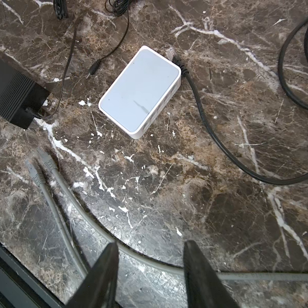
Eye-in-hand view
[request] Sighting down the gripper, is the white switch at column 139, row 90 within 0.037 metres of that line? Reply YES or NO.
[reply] NO
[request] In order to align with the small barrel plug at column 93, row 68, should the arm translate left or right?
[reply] Left
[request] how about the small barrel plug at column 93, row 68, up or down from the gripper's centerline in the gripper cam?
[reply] Up
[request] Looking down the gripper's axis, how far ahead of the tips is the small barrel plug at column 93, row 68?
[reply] 0.227 metres
